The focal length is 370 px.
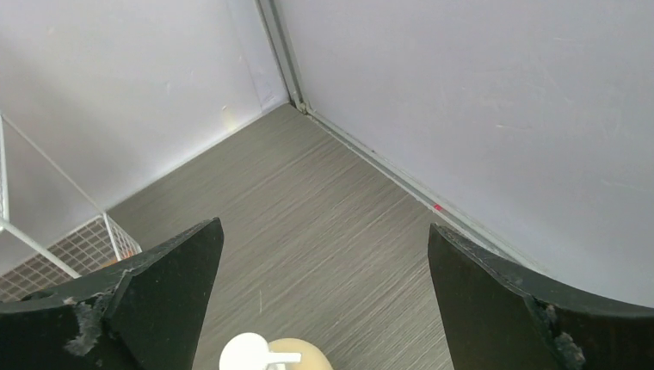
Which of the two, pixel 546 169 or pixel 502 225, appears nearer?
pixel 546 169

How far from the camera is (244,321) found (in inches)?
16.82

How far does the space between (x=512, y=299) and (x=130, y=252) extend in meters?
0.518

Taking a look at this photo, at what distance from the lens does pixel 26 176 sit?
536 mm

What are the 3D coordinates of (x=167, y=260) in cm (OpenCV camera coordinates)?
(-4.4, 2.1, 10.3)

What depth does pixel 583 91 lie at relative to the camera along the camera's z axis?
27.9 centimetres

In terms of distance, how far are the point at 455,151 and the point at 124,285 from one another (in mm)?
415

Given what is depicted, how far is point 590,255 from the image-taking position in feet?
1.188

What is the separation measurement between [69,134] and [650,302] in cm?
72.6

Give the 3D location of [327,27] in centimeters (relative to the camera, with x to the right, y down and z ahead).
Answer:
(0.1, -21.4, 50.6)

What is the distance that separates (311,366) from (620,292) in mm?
313

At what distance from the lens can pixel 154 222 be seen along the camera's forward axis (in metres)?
0.562

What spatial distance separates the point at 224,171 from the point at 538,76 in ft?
1.516

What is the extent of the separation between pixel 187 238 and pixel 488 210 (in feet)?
1.342

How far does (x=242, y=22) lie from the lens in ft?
1.989

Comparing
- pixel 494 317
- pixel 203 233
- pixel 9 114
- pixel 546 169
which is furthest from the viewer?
pixel 9 114

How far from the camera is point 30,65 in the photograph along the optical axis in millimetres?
474

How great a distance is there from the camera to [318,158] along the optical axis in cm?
58.2

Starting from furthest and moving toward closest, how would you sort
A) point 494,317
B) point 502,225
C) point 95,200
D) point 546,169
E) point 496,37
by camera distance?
point 95,200 → point 502,225 → point 546,169 → point 496,37 → point 494,317

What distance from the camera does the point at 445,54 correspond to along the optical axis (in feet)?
1.214

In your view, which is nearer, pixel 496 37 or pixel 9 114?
pixel 496 37

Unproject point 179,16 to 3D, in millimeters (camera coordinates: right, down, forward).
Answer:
(-216, -246, 547)

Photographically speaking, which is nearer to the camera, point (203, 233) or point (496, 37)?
point (203, 233)
